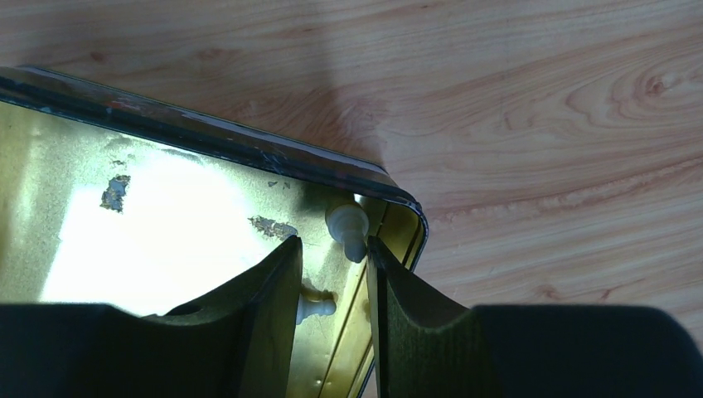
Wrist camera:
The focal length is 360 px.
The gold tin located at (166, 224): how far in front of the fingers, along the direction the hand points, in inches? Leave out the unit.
0.6
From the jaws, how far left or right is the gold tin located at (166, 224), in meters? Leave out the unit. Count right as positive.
-0.079
